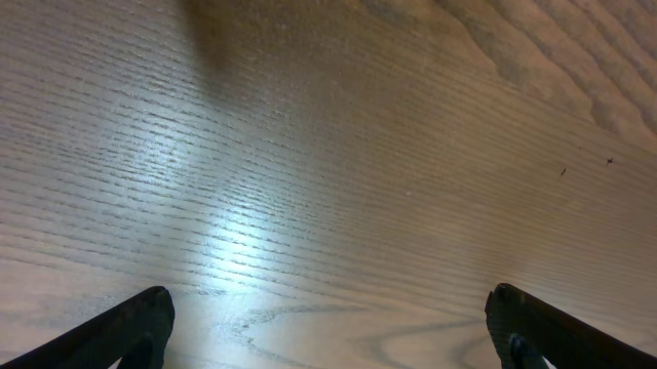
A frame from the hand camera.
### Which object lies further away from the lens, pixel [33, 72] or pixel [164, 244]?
pixel [164, 244]

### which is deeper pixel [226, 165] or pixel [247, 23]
pixel [226, 165]

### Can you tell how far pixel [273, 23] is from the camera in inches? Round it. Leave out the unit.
6

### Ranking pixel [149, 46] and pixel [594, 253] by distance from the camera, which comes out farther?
pixel [594, 253]

